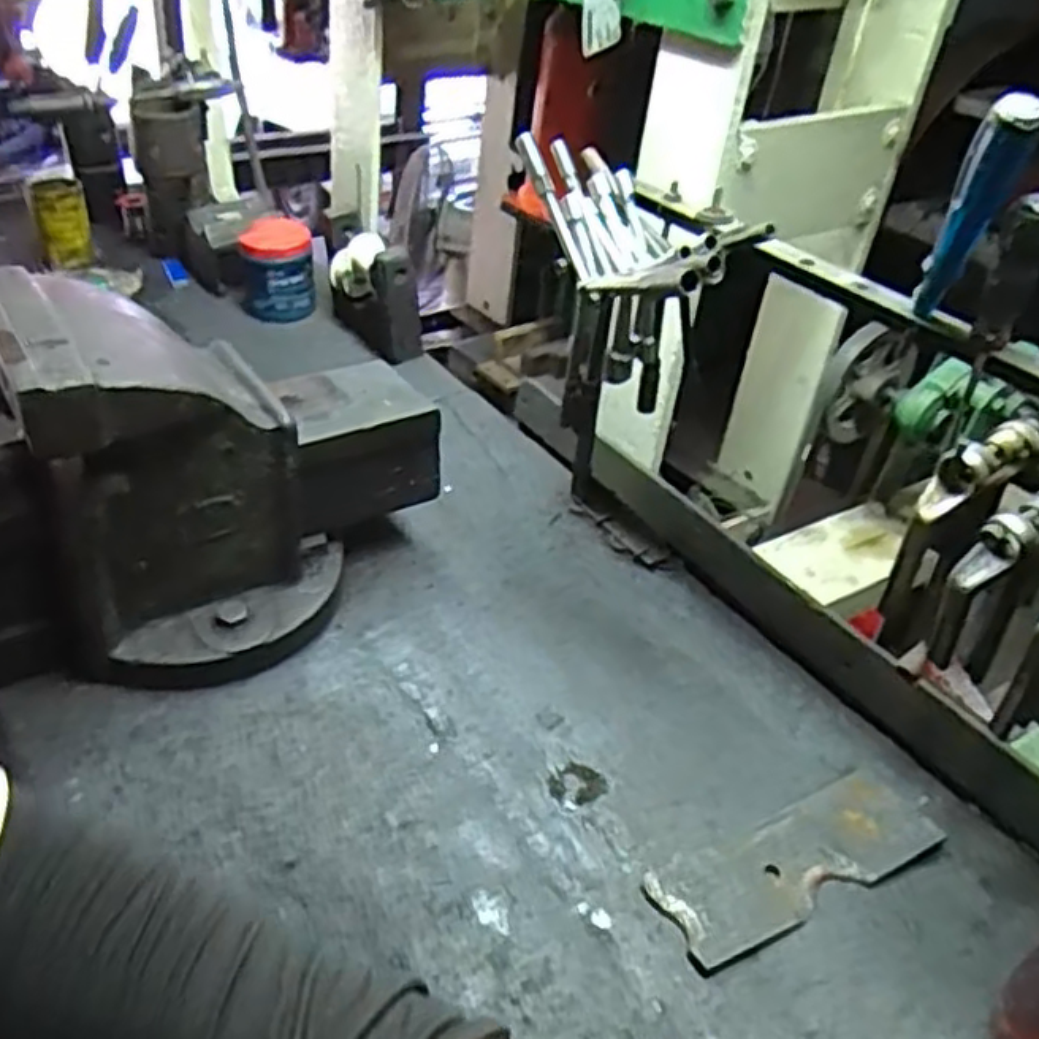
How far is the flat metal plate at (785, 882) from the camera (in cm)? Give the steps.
Edge pixels: (675, 924), (911, 798)
Physical size: about 17.8 cm
Size in the image = sqrt((911 - 675)^2 + (924 - 798)^2) = 268 px
Focal length: about 950 px
Depth = focal length * physical size / size in the image = 950 * 17.8 / 268 = 63.1 cm
